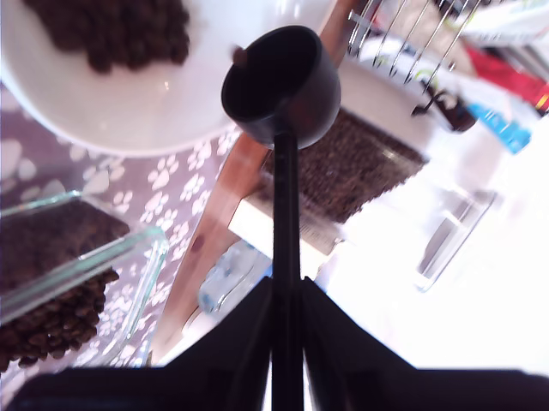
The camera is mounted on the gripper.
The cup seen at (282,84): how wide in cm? 4.2
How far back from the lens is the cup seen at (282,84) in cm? 17.1
